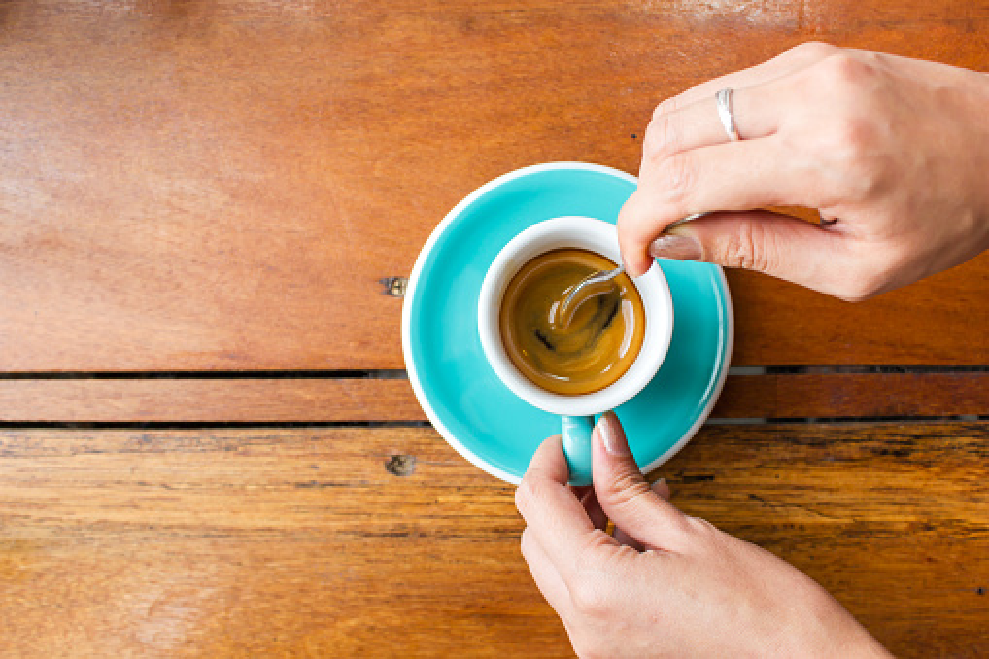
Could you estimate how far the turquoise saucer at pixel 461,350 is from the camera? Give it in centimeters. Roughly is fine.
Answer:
roughly 35 cm
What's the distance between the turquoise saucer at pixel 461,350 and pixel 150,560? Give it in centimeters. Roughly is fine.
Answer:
roughly 17 cm
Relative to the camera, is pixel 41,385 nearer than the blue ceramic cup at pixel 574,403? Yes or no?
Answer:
no
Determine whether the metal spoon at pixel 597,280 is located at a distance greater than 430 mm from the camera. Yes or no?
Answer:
no
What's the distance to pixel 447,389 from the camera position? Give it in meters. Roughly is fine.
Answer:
roughly 0.34 m
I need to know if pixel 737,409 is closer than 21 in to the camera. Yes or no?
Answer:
yes
